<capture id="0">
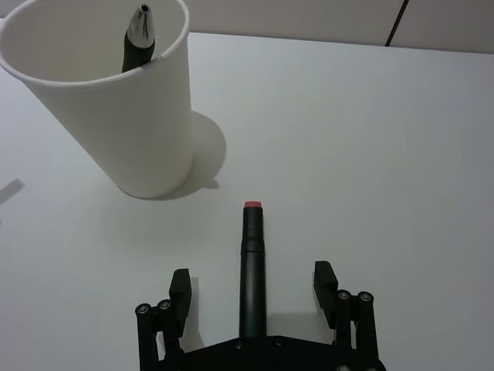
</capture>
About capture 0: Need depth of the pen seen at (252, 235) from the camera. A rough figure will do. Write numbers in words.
Two hundred two millimetres.

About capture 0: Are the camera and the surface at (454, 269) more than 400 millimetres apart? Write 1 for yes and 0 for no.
0

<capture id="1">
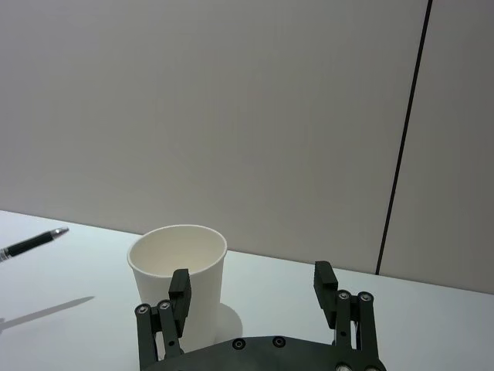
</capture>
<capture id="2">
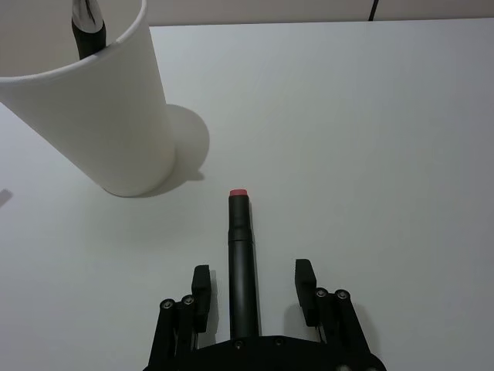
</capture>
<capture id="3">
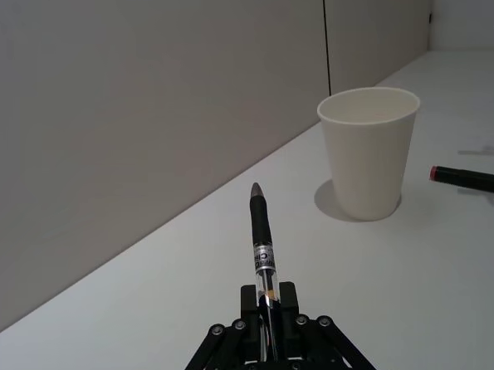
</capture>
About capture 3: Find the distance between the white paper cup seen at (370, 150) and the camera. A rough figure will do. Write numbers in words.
Two hundred sixty-eight millimetres.

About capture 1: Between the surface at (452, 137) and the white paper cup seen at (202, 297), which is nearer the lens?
The white paper cup seen at (202, 297).

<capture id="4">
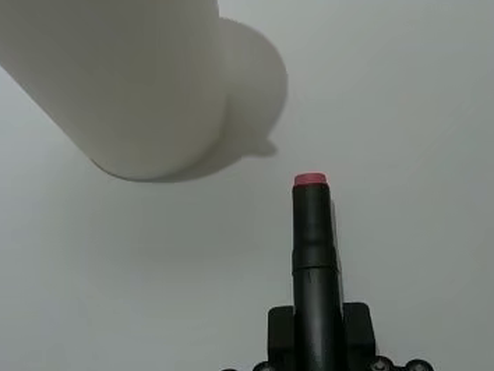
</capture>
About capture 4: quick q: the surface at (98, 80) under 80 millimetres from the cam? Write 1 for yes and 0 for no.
0

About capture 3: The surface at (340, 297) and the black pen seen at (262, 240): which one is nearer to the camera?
The black pen seen at (262, 240).

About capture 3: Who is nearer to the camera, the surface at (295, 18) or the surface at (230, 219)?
The surface at (230, 219).

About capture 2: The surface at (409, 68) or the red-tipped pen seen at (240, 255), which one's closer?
The red-tipped pen seen at (240, 255).

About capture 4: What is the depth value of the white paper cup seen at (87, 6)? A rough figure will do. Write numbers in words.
One hundred thirty-nine millimetres.

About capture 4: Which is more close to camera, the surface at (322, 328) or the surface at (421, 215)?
The surface at (322, 328).

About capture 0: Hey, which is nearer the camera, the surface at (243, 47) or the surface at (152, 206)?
The surface at (152, 206).

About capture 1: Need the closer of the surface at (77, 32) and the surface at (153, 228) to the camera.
The surface at (77, 32).

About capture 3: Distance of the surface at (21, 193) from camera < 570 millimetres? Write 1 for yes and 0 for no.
1

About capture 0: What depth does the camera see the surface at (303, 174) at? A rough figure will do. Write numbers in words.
Two hundred forty-five millimetres.

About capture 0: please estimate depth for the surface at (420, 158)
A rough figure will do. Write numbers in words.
Two hundred fifty-six millimetres.

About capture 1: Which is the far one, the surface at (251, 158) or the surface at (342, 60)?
The surface at (251, 158).

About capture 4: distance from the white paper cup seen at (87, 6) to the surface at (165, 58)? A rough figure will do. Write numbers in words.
Thirty-six millimetres.

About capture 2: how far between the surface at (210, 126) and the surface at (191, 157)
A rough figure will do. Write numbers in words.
Thirty-three millimetres.

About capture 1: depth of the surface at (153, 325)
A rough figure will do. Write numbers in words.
One hundred twenty-nine millimetres.

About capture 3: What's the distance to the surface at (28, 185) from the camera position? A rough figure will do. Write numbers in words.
Two hundred eighty millimetres.

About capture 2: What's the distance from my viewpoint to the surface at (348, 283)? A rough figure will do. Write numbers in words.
One hundred ninety-one millimetres.

